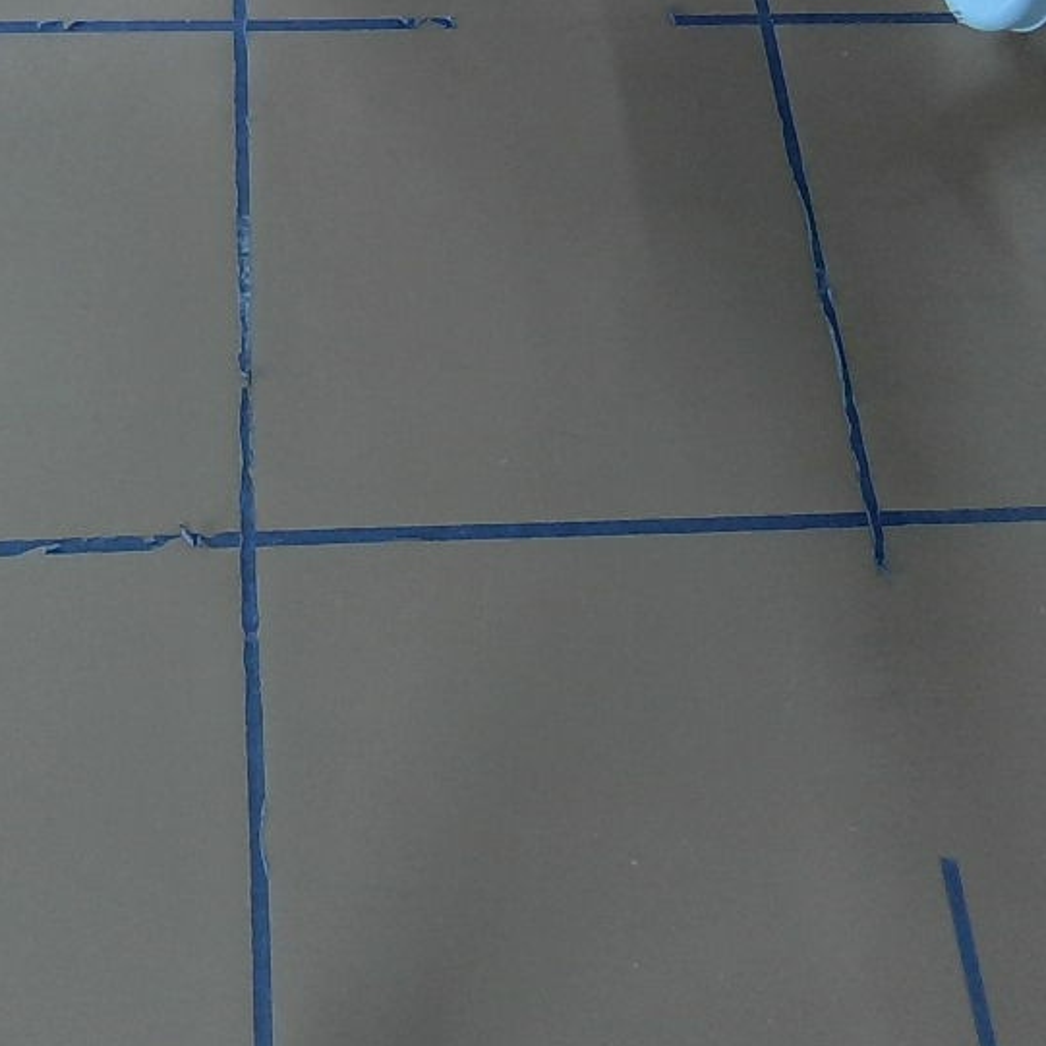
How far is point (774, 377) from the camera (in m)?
0.896
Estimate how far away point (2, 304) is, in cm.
89.0
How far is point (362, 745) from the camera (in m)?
0.786
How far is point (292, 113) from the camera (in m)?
0.973
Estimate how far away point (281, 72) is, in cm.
97.8
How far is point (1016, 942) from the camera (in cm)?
75.7
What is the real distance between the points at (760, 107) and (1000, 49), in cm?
20.0
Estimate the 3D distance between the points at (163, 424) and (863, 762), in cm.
47.4
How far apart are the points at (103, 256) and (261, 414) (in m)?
0.159
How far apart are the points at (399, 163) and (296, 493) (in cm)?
26.0
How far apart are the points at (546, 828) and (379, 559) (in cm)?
18.5
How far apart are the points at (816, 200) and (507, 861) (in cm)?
51.0
